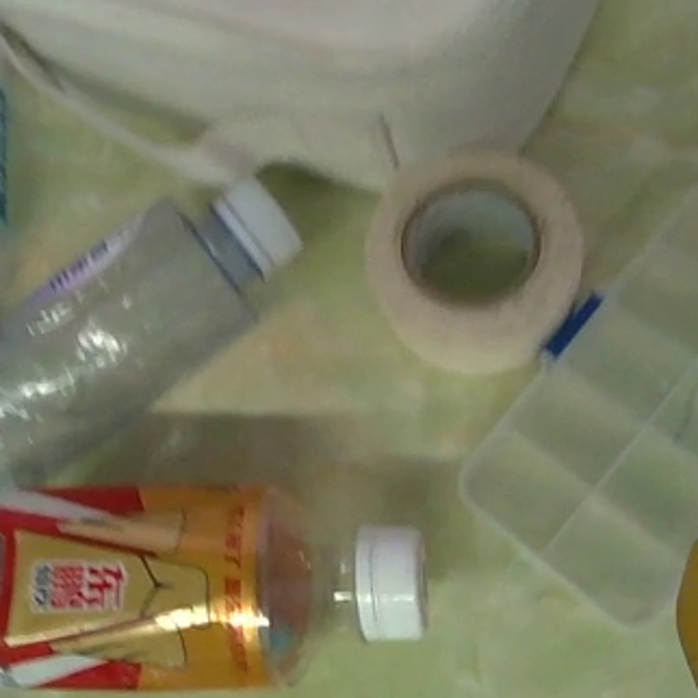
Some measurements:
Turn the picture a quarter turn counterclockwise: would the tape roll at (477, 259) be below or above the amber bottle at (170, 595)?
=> above
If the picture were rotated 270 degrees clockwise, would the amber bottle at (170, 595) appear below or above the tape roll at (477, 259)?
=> below
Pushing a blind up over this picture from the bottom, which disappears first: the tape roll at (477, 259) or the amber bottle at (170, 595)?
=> the amber bottle
